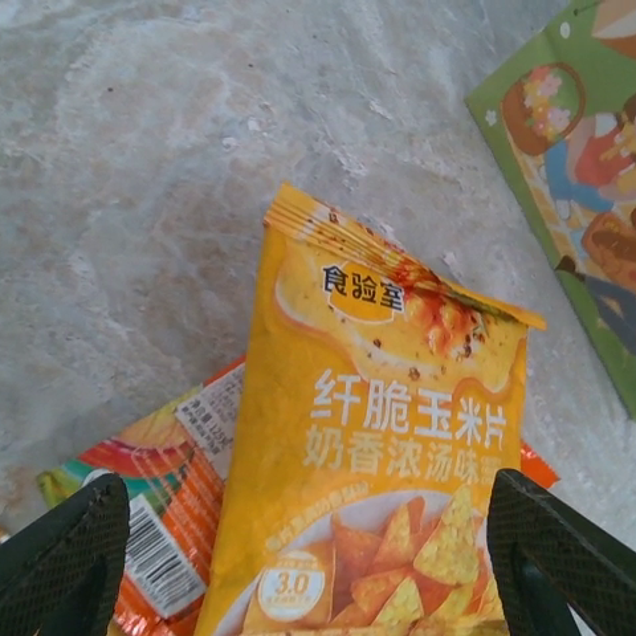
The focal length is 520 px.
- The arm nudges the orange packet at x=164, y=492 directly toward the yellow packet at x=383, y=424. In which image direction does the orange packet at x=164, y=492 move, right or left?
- Right
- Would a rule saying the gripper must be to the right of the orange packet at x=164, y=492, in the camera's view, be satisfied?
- Yes
